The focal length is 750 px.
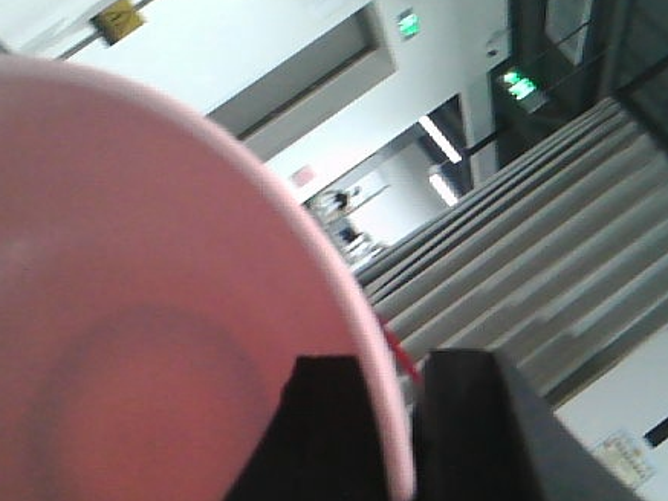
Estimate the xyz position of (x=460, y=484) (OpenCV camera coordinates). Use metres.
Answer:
(0.014, 0.026, 0.085)

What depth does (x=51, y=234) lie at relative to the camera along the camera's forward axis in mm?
156

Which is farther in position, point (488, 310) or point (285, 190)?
point (488, 310)

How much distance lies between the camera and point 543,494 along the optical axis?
0.254ft

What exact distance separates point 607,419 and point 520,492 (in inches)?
113.11

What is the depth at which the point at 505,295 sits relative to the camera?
3474mm

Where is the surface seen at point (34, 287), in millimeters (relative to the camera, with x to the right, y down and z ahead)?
(-61, 7, 161)

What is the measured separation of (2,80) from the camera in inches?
4.92

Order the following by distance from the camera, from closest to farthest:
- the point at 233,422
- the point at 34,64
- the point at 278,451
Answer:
the point at 278,451 < the point at 34,64 < the point at 233,422

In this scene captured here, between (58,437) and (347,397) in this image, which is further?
(58,437)

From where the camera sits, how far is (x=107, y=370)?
0.530 feet

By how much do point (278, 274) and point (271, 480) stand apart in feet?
0.209

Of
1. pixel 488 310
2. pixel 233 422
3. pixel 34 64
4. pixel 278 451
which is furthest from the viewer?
pixel 488 310

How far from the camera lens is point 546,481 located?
0.079m

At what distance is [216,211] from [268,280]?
17 millimetres

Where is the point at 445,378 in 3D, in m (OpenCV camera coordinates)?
(0.015, 0.018, 0.104)

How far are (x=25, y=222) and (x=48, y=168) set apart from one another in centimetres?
1.6

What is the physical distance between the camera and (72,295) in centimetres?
16.3

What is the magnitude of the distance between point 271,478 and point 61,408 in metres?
0.092

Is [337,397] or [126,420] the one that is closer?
[337,397]

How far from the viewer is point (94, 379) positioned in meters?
0.162

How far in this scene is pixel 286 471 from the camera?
0.086m

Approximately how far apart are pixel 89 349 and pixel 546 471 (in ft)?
0.362
